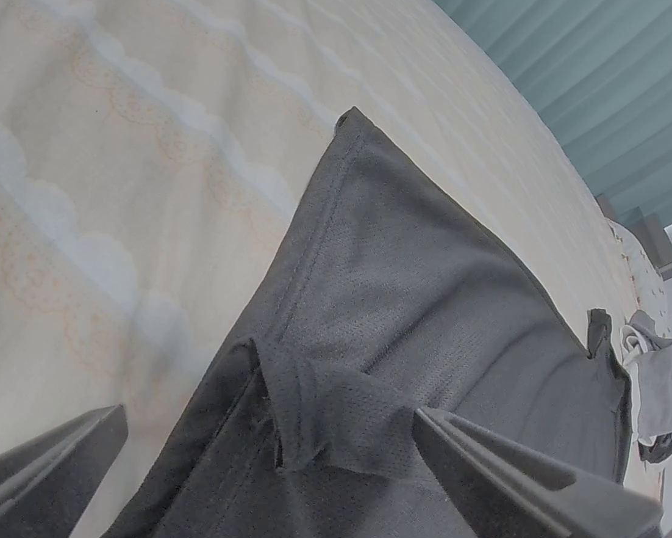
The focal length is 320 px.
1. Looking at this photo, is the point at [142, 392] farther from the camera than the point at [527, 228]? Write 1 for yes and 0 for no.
0
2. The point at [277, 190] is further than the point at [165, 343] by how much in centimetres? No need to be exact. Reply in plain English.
Around 5 centimeters, I think.
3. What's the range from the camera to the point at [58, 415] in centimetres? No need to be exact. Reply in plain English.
6 centimeters, roughly.
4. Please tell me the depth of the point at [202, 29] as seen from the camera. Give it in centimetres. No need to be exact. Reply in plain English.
15 centimeters or so.
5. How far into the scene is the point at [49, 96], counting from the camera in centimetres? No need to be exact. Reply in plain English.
About 8 centimeters from the camera.
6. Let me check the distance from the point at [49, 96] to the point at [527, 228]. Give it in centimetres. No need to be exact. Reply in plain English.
Best guess: 42 centimeters.
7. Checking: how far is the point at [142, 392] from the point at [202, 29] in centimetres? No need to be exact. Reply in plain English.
Straight line: 20 centimeters.
